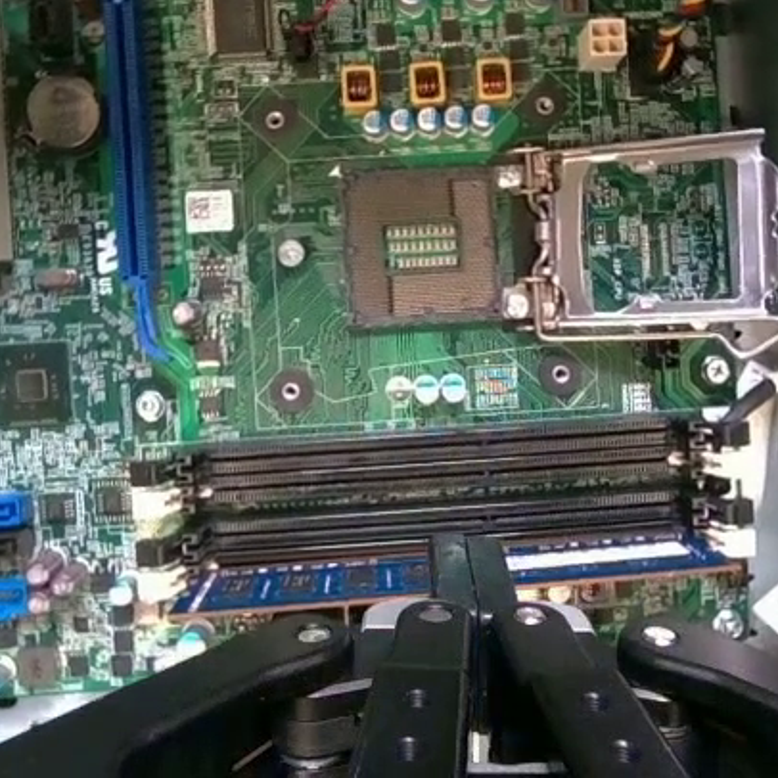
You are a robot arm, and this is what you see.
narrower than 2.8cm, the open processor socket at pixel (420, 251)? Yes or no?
No
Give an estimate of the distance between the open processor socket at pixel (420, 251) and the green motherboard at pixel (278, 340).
4.6cm
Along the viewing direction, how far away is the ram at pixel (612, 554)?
19.3cm
